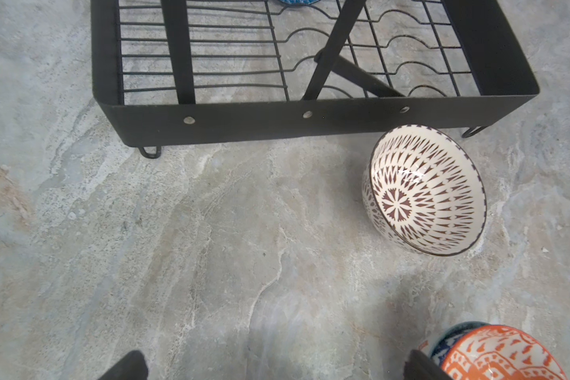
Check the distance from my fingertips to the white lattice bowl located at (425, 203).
24.4 centimetres.
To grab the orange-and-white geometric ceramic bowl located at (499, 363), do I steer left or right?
Right.
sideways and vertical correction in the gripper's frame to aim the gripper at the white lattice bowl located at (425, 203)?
15.7 centimetres right; 2.8 centimetres down.
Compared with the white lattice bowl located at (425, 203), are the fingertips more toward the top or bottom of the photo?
Bottom.
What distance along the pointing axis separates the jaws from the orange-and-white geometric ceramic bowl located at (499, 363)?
7.9 centimetres.
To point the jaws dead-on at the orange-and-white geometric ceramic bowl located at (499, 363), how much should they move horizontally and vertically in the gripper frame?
18.6 centimetres right; 11.4 centimetres down.
